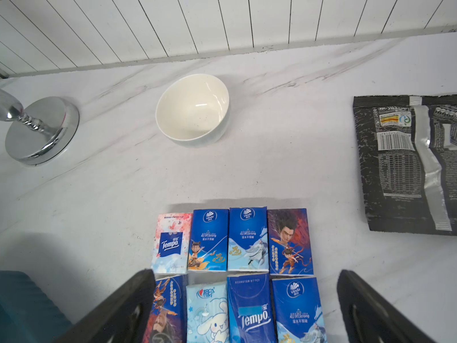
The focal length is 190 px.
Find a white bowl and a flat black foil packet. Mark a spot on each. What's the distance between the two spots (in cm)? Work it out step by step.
White bowl: at (193, 109), depth ~ 36.1 cm
Flat black foil packet: at (436, 165), depth ~ 26.0 cm
Gap across the image ~ 37.2 cm
Depth gap = 36.1 - 26.0 = 10.1 cm
Total distance = sqrt(gap across the image**2 + depth gap**2) = sqrt(37.2**2 + 10.1**2) = 38.5 cm
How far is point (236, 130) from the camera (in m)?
0.345
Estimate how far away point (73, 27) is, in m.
0.417
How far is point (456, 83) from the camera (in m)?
0.323
